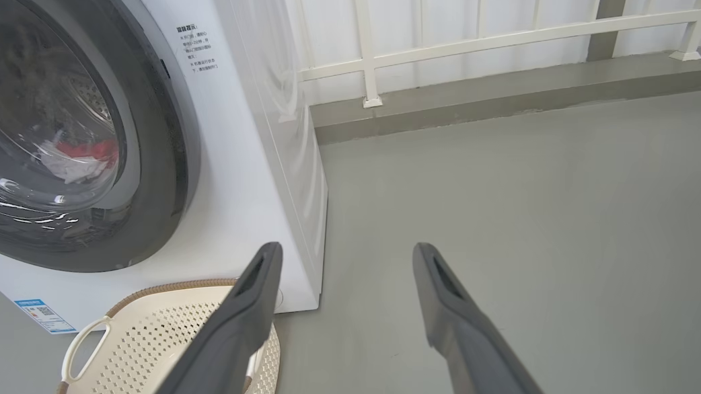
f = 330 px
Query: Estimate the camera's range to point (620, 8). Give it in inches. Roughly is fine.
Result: 48 in
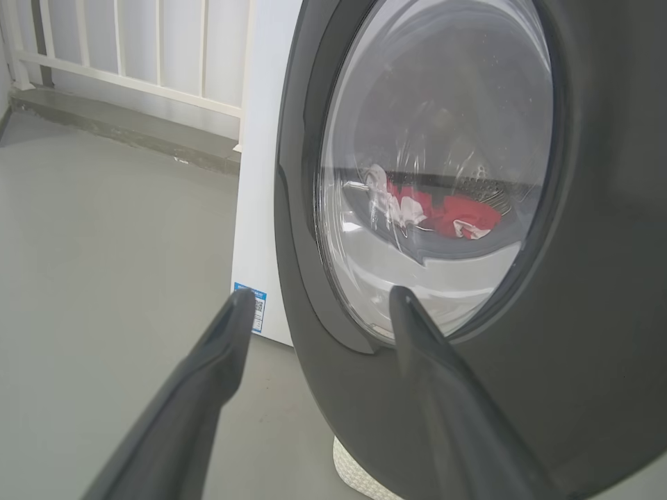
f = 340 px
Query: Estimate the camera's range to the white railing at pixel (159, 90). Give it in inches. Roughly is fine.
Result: 55 in
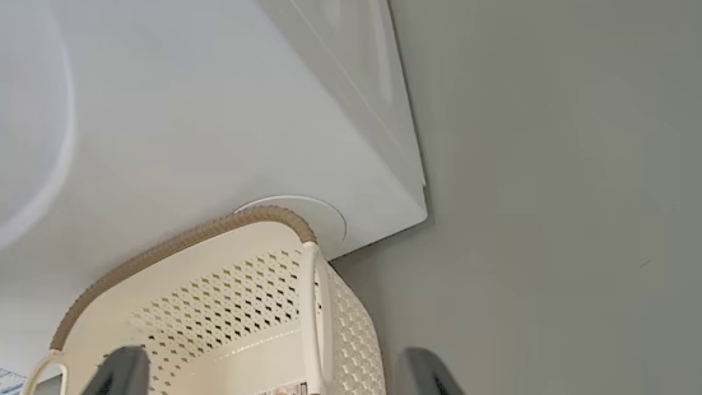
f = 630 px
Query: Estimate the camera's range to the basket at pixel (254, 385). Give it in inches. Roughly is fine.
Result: 23 in
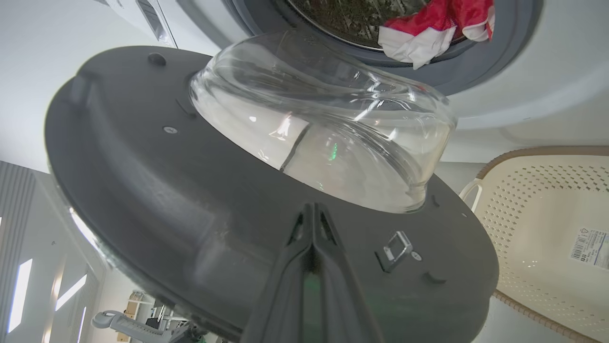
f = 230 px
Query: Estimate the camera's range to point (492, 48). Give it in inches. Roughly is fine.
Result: 9 in
